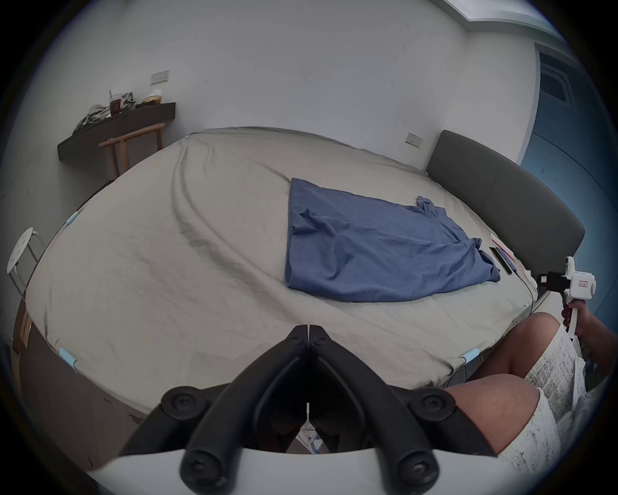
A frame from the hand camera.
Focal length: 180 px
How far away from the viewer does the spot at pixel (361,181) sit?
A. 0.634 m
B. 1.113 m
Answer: A. 0.634 m
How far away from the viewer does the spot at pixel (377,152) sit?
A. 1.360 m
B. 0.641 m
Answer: A. 1.360 m
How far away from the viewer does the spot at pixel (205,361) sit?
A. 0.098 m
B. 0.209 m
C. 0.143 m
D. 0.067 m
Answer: C. 0.143 m
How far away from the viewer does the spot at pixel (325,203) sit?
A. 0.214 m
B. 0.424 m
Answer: B. 0.424 m
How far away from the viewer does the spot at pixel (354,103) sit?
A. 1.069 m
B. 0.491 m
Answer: A. 1.069 m
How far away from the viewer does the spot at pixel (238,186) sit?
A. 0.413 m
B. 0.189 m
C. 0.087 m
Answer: A. 0.413 m
